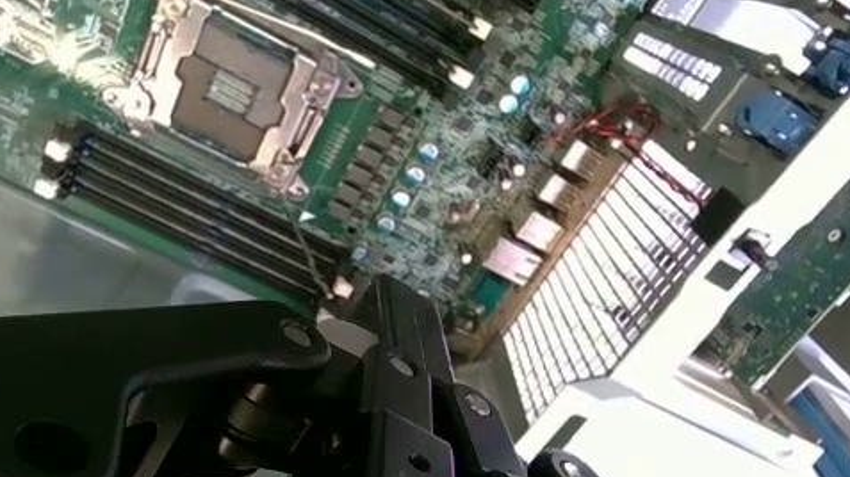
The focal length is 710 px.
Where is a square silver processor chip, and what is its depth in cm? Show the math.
Position in the image: (234, 79)
Endpoints: (198, 144), (262, 14)
Apparent span = √((262 - 198)² + (144 - 14)²) = 145 px
True span ≈ 6.5 cm
Depth = focal length × true span / apparent span = 710 × 6.5 / 145 = 31.8 cm
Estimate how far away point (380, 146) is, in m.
0.329
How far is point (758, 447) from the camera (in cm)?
30.2
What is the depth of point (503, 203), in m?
0.343
